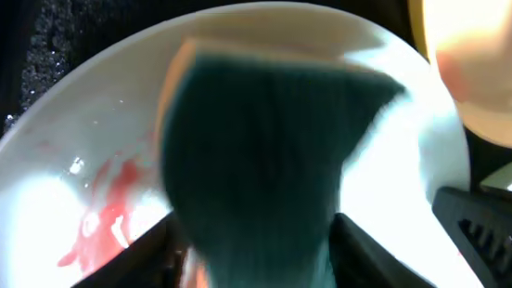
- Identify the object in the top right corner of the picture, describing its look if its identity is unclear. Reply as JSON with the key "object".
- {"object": "cream-yellow rounded item with a curved rim, partly cut off"}
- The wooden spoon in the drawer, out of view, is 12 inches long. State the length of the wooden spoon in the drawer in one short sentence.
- The wooden spoon is 12 inches long.
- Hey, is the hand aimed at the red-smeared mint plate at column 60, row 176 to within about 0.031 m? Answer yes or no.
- no
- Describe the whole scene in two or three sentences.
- A blurry dark teal object with a light tan edge is close to the camera, between black gripper fingers at the bottom of the view. Behind it is a pale, shiny plate with a red smear on its left side, resting on a dark surface. Part of a cream-yellow rounded item shows at the upper right.
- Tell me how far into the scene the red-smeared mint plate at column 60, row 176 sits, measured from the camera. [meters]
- approx. 0.090 m
